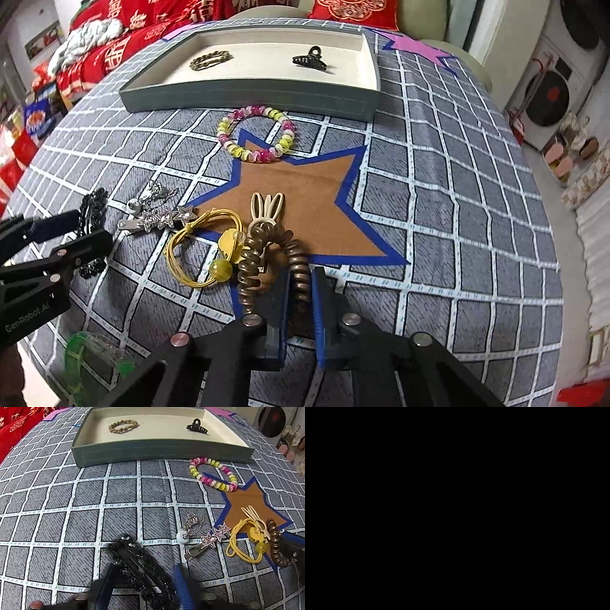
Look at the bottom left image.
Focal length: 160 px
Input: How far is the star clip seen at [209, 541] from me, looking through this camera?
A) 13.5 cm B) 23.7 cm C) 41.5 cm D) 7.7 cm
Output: A
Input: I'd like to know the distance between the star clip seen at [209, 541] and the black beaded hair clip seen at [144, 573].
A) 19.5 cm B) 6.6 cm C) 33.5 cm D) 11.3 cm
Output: B
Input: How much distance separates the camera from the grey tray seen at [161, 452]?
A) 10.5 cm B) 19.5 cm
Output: B
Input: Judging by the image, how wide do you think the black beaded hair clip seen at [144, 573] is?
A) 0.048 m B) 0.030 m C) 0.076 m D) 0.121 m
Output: B
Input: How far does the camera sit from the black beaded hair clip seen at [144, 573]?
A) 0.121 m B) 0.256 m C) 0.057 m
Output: A
